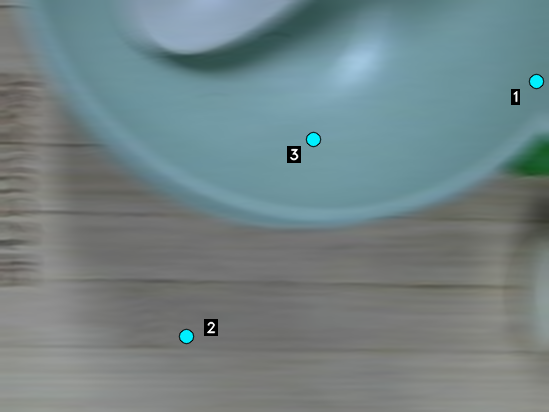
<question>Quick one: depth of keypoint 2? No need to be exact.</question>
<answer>301 mm</answer>
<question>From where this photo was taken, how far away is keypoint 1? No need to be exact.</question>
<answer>214 mm</answer>
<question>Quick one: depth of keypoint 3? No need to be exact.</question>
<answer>236 mm</answer>
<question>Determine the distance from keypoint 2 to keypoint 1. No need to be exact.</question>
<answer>144 mm</answer>
